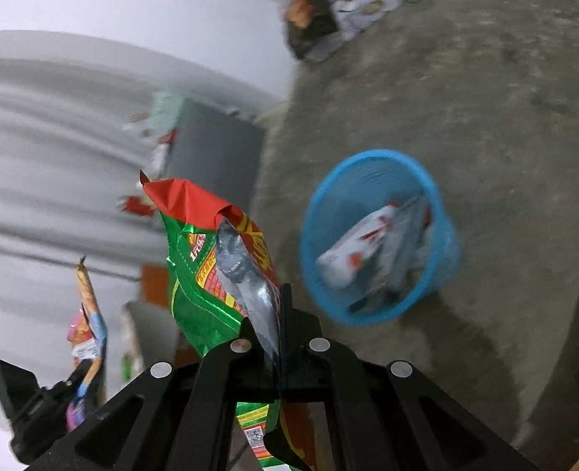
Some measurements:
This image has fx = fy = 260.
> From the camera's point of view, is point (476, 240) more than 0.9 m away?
Nope
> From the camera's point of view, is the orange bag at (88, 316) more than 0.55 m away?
Nope
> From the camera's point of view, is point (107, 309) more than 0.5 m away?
Yep
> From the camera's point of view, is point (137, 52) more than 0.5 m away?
Yep
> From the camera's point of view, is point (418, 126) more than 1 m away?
Nope
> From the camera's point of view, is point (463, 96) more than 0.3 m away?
Yep
